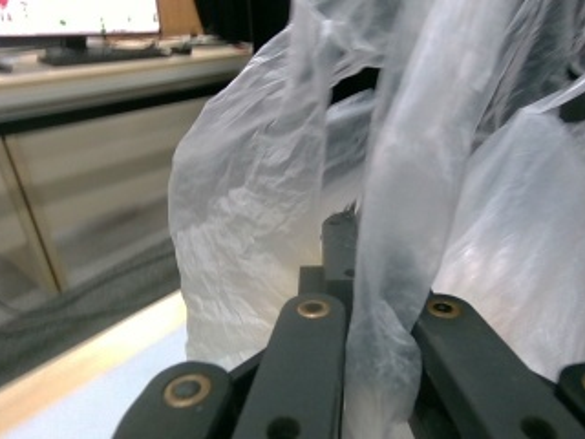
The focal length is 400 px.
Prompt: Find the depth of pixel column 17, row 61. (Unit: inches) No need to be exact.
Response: 55in

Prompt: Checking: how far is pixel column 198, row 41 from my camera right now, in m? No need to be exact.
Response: 1.95m

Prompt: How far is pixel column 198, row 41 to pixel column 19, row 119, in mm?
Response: 1261mm

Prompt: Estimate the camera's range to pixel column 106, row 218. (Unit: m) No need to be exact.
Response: 1.60m

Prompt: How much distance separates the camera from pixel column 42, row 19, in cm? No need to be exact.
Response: 144cm

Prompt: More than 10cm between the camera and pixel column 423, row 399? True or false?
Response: false

